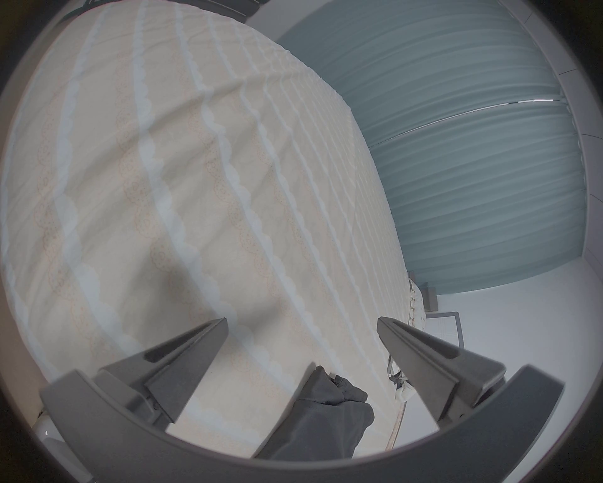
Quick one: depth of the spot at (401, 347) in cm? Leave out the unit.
6.1
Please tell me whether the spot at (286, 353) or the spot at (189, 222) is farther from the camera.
spot at (286, 353)
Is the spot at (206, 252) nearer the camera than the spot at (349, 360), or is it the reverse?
spot at (206, 252)
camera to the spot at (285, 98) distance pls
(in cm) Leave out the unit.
27.4
